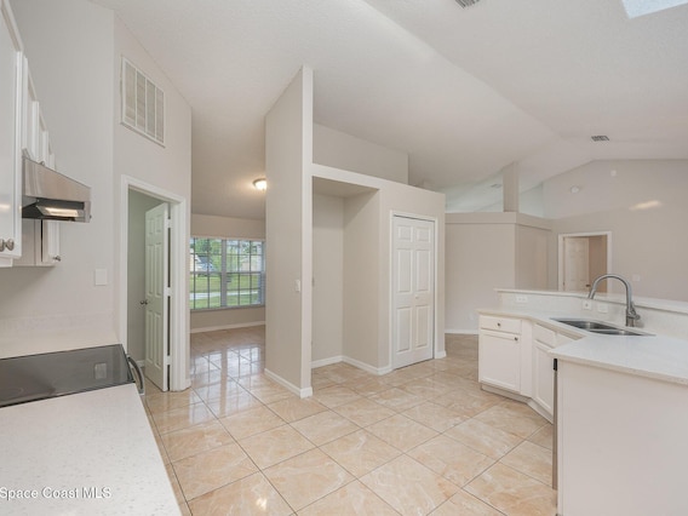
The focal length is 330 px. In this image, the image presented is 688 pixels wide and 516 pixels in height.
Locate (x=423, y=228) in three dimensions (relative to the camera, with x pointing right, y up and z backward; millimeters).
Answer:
(1084, 407, -4503)

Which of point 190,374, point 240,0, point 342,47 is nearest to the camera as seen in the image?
point 240,0

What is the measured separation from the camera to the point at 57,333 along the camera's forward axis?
2031 mm

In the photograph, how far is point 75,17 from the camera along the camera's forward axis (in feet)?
7.38

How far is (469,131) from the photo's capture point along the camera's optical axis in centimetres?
496

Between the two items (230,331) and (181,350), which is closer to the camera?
(181,350)

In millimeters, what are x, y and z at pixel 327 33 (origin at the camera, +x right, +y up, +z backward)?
(-149, 1992, -2889)

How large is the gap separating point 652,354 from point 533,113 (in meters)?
3.90

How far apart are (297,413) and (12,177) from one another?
259 cm

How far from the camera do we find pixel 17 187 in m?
1.14

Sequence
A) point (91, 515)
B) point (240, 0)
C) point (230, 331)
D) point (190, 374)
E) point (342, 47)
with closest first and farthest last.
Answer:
point (91, 515) < point (240, 0) < point (342, 47) < point (190, 374) < point (230, 331)

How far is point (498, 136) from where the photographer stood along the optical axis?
5.23 metres

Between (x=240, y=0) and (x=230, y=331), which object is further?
(x=230, y=331)

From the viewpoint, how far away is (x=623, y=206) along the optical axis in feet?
21.1

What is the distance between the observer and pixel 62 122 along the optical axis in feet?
7.11

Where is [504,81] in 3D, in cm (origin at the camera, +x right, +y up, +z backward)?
(179, 197, -368)

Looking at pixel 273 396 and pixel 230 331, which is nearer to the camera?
pixel 273 396

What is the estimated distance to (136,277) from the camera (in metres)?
4.39

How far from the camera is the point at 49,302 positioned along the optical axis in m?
2.12

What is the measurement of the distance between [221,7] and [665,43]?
3.44 metres

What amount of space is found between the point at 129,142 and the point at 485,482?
11.6 feet

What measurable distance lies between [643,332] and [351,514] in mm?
2230

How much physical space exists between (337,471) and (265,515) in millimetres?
533
